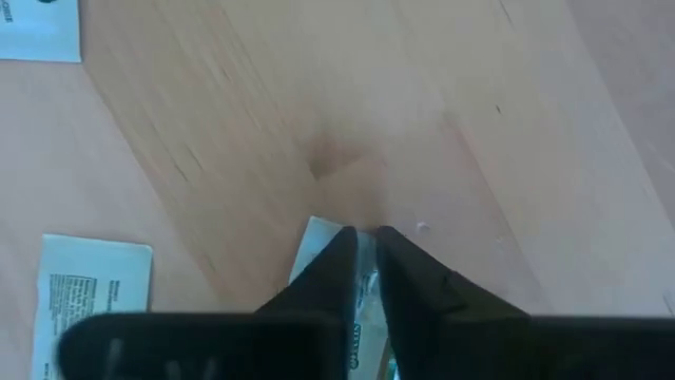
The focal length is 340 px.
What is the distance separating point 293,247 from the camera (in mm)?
103

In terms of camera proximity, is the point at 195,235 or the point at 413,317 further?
the point at 195,235

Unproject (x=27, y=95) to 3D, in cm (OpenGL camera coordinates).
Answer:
(-8.9, 2.7, -9.8)

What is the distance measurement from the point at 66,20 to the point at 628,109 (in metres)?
0.164

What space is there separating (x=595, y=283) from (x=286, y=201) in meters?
0.099

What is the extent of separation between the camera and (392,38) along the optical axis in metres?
0.098

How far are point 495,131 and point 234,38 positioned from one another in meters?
0.080

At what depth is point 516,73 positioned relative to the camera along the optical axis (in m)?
0.099

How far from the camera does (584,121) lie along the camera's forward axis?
0.101 metres

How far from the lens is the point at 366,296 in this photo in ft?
0.203

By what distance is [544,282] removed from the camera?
0.105 metres

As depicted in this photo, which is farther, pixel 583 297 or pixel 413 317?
pixel 583 297

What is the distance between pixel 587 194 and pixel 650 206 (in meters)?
0.020

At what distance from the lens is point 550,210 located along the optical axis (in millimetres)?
103

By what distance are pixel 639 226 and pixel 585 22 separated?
0.207 ft

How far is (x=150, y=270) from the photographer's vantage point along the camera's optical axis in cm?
10.4

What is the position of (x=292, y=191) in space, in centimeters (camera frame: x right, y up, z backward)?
(-1.3, -0.1, -10.2)

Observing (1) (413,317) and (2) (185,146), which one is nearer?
(1) (413,317)

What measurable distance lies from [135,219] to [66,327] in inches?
1.60

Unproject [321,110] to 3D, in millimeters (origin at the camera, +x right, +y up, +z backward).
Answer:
(-5, 23, -99)

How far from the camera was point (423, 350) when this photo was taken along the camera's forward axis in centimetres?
6.2
